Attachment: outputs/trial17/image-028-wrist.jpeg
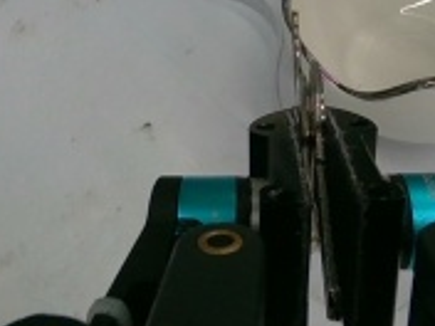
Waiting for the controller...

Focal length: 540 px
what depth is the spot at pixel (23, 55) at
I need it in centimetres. 35.4 cm.
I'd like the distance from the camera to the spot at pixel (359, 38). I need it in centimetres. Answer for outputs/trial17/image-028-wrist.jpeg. 29.2 cm.
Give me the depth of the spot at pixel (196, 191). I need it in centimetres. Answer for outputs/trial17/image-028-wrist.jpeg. 8.9 cm.
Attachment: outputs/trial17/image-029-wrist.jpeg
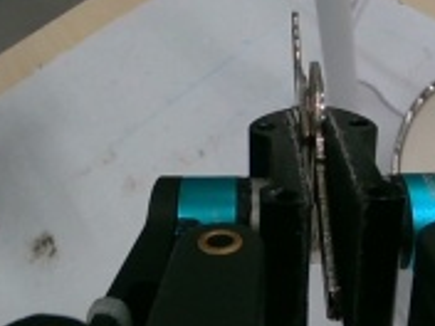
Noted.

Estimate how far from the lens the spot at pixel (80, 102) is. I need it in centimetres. 46.4 cm.
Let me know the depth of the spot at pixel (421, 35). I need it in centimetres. 40.5 cm.
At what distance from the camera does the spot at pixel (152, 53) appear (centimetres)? 47.6 cm.
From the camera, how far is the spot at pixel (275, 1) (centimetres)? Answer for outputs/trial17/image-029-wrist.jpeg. 47.4 cm.
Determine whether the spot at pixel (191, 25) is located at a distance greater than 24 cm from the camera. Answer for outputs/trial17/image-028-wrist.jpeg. Yes.
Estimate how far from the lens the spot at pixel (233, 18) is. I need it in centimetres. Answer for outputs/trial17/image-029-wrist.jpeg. 47.4 cm.
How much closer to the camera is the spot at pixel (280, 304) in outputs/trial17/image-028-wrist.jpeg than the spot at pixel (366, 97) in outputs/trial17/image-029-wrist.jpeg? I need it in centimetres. 28.5 cm.
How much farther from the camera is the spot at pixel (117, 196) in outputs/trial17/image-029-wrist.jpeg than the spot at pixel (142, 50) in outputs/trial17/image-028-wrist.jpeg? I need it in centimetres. 5.4 cm.
